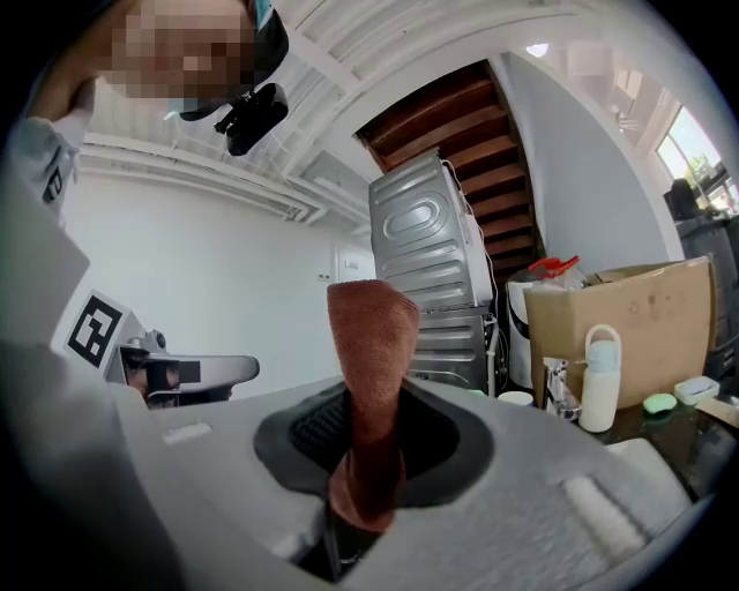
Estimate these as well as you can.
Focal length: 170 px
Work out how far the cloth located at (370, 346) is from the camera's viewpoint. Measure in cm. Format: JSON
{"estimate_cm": 9}

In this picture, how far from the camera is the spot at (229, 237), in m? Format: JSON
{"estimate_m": 1.53}

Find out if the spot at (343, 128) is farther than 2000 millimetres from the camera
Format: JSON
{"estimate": false}

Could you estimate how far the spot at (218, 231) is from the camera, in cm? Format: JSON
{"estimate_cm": 144}

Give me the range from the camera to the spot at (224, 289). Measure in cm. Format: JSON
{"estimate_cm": 146}

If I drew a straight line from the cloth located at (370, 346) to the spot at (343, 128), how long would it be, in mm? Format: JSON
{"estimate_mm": 1742}

